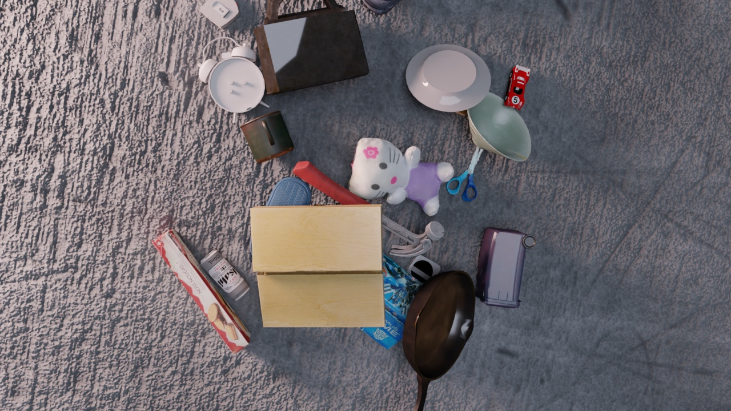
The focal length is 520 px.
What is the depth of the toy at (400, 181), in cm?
106.9
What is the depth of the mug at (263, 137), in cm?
101.8
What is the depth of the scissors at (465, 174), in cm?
113.3
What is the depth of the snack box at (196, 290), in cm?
104.0
